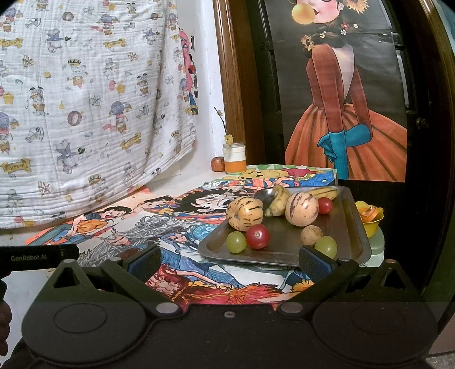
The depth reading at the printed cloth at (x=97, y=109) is 39.5 centimeters.
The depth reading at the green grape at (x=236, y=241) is 25.0 centimeters.
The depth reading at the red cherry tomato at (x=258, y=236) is 24.7 centimeters.
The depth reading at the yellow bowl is 62.1 centimeters.
